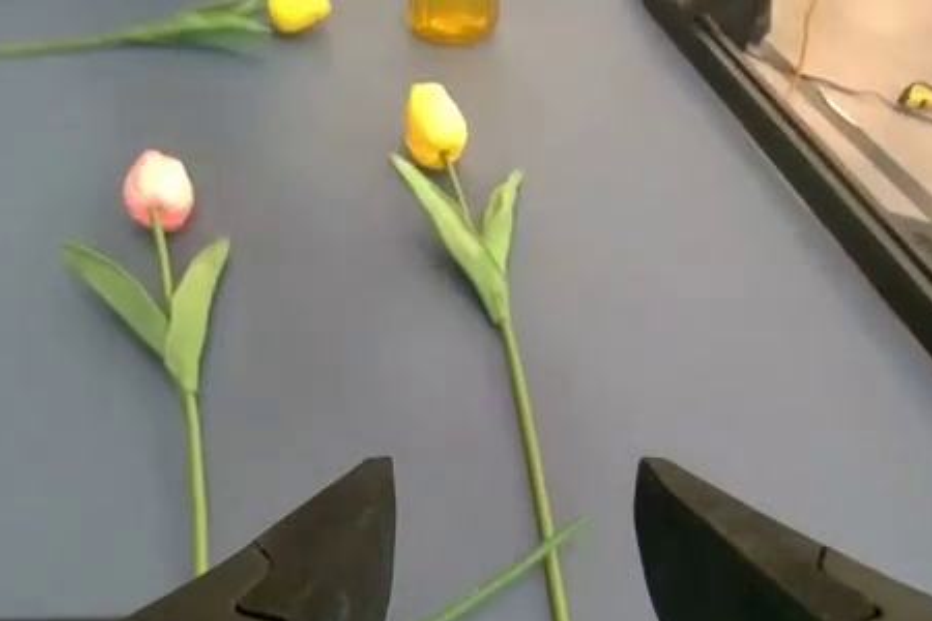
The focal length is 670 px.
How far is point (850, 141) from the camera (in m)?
1.96
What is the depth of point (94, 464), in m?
0.27
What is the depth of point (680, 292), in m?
0.34
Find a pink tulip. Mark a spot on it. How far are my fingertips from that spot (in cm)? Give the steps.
Where the fingertips would meet: pixel (519, 488), depth ≈ 10.9 cm
Pink tulip: pixel (158, 191), depth ≈ 33.4 cm
Forward = object depth - fingertip depth = 33.4 - 10.9 = 22.5 cm
Right of the fingertips ≈ -16.0 cm
Down from the fingertips ≈ -11.1 cm
Distance = sqrt(forward^2 + right^2 + down^2) = sqrt(22.5^2 + (-16.0)^2 + (-11.1)^2) = 29.8 cm
